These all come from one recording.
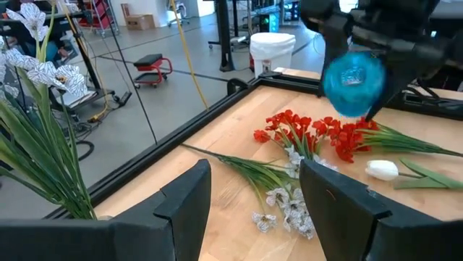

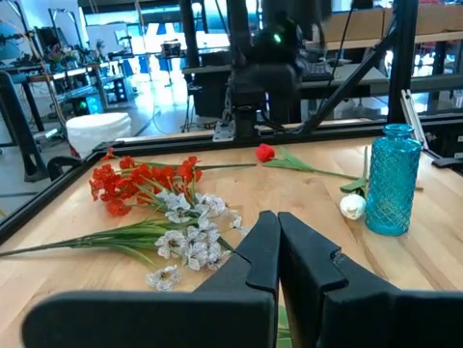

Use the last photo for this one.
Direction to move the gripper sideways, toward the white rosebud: right.
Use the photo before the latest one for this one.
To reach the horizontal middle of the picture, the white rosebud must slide left.
